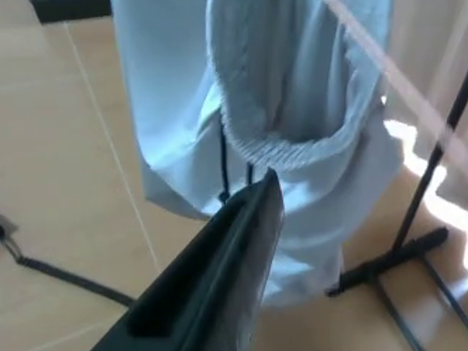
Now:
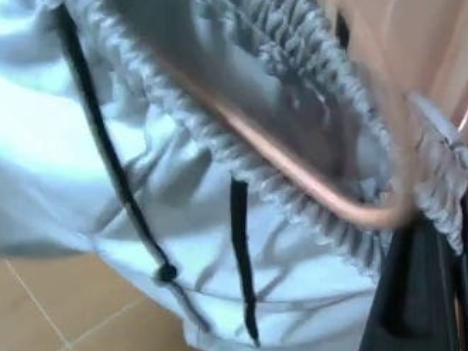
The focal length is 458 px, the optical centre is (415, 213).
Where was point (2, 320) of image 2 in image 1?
[124, 264]
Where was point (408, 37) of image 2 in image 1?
out of view
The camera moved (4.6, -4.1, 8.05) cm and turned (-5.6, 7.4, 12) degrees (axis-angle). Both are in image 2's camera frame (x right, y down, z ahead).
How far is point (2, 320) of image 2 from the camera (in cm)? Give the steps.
Match in image 1: (124, 264)
Lens distortion: too large to triangulate
Depth ~ 92.5 cm
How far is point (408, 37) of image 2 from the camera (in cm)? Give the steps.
Match in image 1: out of view, so can't triangulate
Depth ~ 83.3 cm
